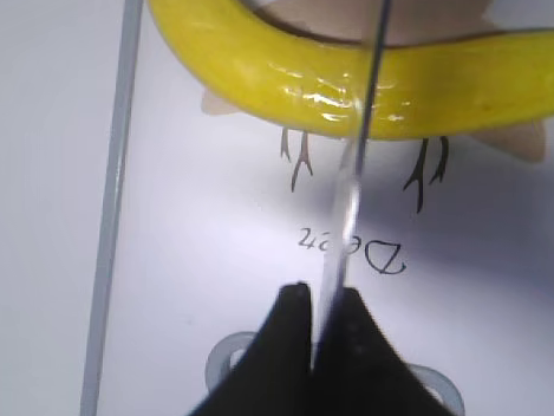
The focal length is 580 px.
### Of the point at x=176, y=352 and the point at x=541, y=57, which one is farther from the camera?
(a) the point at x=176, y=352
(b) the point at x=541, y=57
a

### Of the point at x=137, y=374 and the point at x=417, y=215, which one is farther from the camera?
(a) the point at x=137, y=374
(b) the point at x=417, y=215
a

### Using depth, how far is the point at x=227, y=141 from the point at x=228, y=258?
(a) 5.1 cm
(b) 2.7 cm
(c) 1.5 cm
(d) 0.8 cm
a

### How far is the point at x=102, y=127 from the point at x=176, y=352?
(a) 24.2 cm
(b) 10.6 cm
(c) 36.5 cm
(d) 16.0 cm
b

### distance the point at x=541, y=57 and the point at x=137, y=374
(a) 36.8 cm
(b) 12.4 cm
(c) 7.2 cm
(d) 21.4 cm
d

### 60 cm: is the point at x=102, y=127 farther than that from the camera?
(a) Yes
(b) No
b

